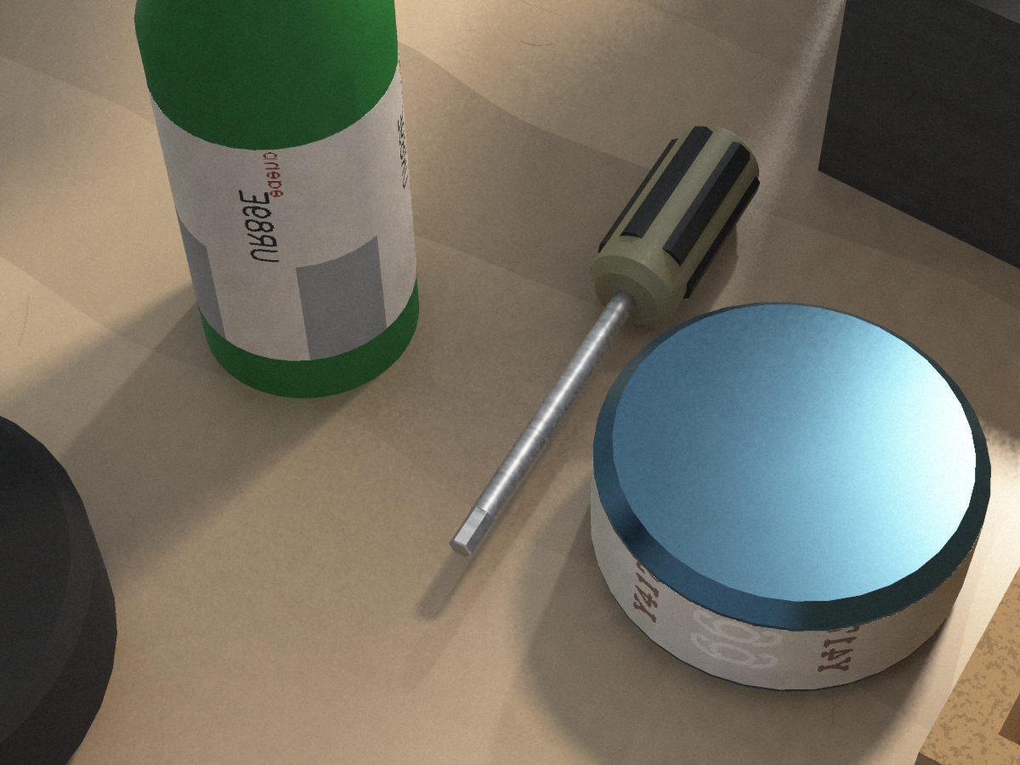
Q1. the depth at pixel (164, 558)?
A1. Roughly 43.5 centimeters

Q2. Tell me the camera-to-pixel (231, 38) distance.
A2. Roughly 37.5 centimeters

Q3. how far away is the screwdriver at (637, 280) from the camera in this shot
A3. Roughly 45.5 centimeters

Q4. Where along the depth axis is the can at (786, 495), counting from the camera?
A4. Roughly 40.1 centimeters

